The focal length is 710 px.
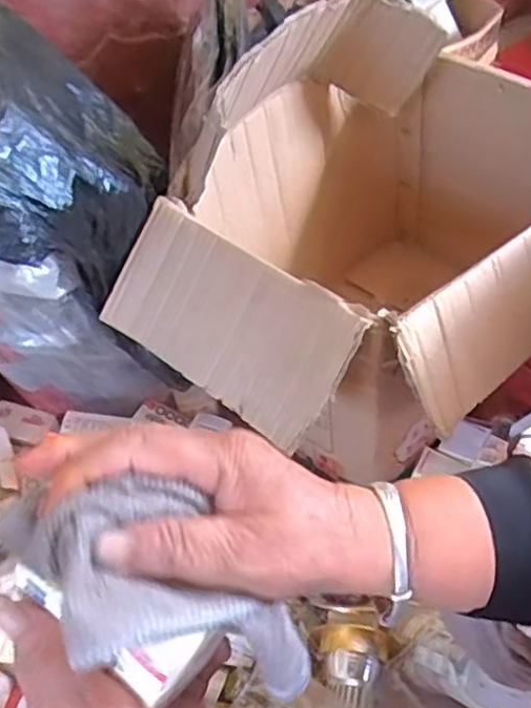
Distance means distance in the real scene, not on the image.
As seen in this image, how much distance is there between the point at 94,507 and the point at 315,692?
503mm

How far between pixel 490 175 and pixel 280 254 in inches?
13.68

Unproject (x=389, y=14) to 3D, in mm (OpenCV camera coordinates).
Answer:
(160, -428, 917)

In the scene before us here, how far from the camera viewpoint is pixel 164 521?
271 millimetres

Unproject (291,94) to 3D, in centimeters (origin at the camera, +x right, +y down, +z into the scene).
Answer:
(4.1, -35.8, 101.4)

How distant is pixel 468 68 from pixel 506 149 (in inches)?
5.02

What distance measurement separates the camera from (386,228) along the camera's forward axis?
4.112 feet

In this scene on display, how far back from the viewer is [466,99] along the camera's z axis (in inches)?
40.24

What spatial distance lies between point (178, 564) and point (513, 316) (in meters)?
0.576

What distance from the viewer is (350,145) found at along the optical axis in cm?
111.1

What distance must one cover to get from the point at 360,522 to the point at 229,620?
65mm

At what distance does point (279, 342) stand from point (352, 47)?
18.97 inches

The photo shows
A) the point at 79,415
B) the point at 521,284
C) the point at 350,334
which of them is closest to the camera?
the point at 350,334

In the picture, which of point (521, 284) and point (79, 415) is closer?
point (521, 284)

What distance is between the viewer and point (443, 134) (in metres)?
1.097

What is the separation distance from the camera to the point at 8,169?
2.206 feet

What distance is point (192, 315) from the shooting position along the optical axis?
0.778 metres

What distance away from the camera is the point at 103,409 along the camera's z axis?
986 millimetres

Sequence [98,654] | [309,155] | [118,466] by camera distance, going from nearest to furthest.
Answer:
[98,654] → [118,466] → [309,155]

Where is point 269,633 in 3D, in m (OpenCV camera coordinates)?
(0.002, 0.110, 0.275)

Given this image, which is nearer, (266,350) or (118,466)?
(118,466)

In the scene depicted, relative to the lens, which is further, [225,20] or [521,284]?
[225,20]

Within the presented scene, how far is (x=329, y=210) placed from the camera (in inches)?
46.58
